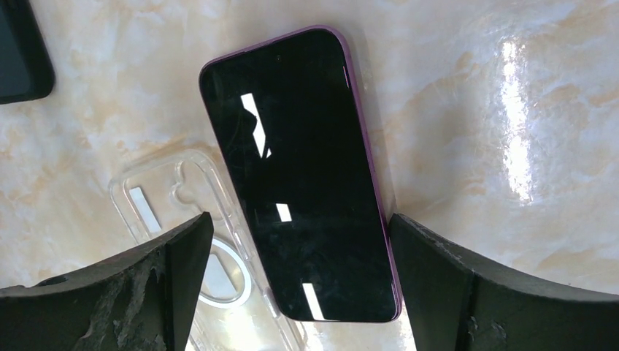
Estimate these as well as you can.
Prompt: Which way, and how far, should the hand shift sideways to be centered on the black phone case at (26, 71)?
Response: 15.3 centimetres to the left

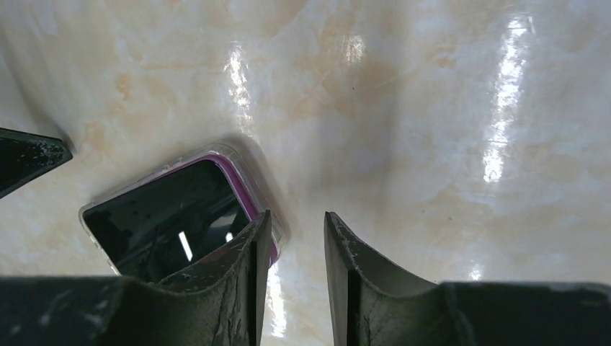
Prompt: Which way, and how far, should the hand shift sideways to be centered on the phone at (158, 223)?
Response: 8.9 centimetres to the left

